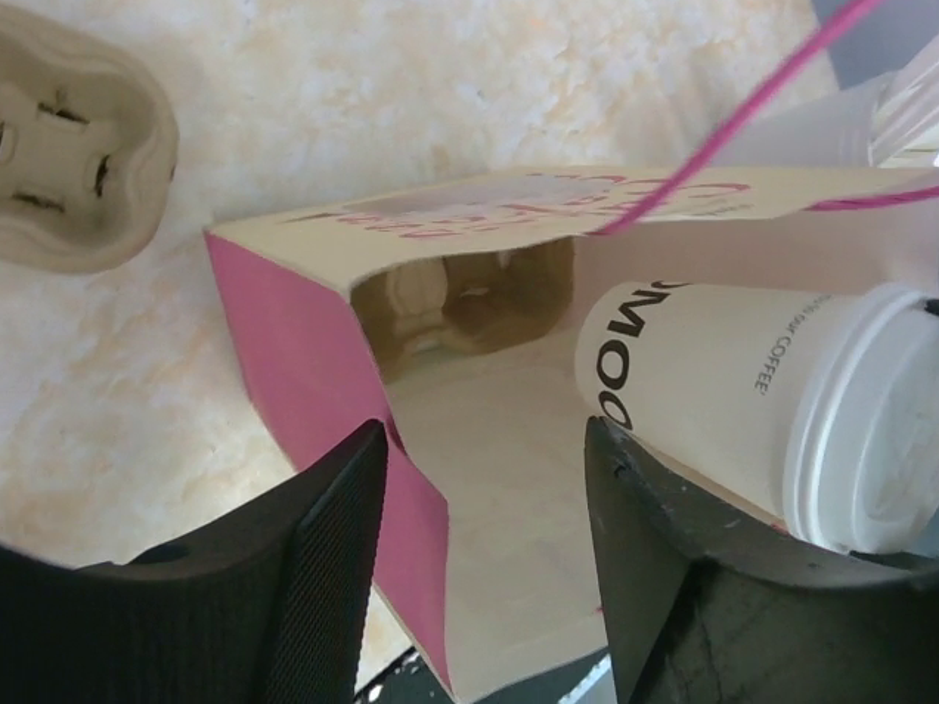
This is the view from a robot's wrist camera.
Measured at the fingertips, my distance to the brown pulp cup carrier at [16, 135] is 30.1 centimeters.
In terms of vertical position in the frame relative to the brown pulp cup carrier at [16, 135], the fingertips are further down.
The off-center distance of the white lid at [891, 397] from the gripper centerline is 11.2 centimeters to the right.
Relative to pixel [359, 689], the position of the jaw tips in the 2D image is higher.
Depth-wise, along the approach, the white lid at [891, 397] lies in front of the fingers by 2.1 centimeters.
